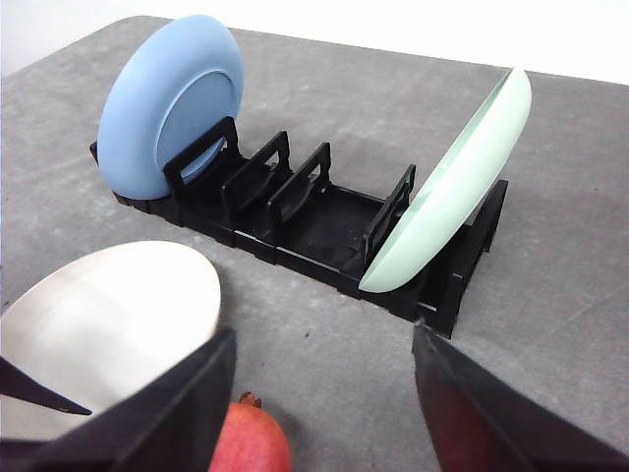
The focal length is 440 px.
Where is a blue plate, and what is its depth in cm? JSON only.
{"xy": [180, 83], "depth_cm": 38.9}
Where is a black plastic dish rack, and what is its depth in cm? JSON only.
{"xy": [309, 225], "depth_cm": 46.1}
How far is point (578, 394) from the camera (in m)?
0.324
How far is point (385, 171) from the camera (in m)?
0.523
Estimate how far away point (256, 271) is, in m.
0.432
